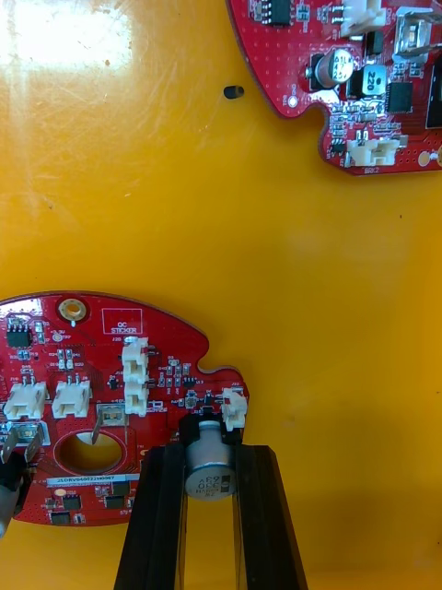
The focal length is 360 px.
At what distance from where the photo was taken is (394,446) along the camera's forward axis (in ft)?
0.430

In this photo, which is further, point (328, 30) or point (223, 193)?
point (223, 193)

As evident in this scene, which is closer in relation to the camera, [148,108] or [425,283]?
[148,108]

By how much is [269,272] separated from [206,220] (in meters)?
0.023

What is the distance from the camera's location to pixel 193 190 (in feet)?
0.310

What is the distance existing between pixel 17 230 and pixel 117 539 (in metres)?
0.112

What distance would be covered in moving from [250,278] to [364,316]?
1.54 inches

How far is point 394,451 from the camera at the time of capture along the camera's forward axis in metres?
0.132

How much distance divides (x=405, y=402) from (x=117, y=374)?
3.87 inches

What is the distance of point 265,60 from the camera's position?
0.242 feet

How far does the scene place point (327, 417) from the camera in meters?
0.123

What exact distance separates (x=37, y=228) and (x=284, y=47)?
7.1 cm

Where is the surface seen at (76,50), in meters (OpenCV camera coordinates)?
(-0.031, -0.054, 0.082)

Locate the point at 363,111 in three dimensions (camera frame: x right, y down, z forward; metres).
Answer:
(0.035, -0.040, 0.083)

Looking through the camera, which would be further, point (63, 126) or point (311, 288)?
point (311, 288)

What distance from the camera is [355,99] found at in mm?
81

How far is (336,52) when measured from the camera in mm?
71

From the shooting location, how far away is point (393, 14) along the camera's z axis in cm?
7.8

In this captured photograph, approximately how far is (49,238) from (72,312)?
0.020 metres

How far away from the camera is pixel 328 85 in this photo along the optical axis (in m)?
0.076

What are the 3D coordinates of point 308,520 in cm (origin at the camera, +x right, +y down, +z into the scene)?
(3.7, 9.0, 13.7)
